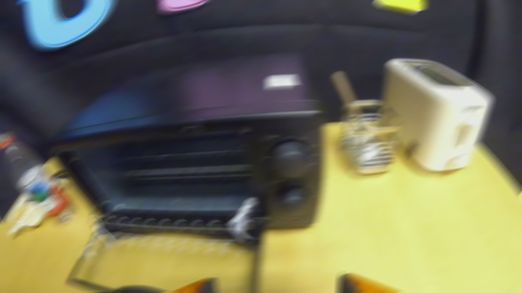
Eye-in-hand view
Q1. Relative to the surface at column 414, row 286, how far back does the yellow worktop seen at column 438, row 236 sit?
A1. Roughly 2.1 in.

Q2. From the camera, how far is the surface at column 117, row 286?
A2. Roughly 11.1 in.

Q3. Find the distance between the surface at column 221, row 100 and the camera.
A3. Roughly 11.2 in.

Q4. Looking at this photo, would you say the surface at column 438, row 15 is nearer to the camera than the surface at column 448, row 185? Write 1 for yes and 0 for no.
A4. 0

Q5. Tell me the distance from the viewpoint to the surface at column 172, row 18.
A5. Roughly 21.6 in.

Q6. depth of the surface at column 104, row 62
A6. Roughly 23.3 in.

